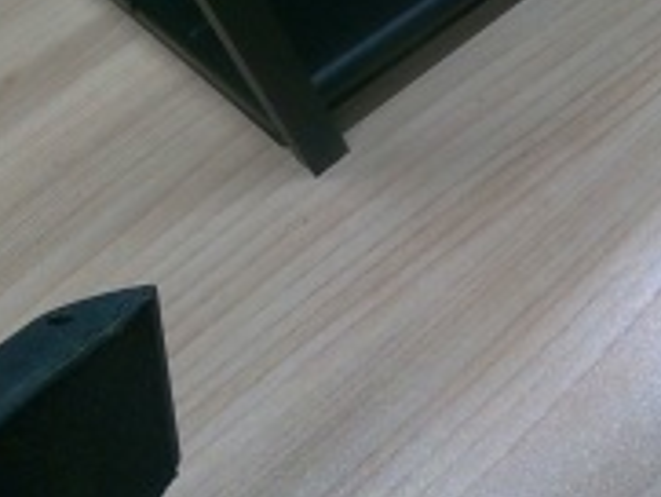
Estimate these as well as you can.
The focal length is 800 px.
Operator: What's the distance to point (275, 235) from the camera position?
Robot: I'd estimate 25.4cm.
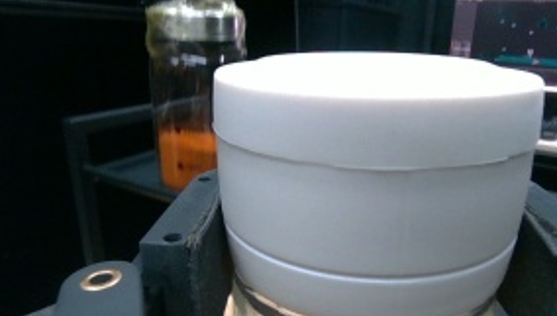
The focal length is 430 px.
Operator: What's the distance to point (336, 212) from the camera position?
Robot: I'd estimate 6.1cm.
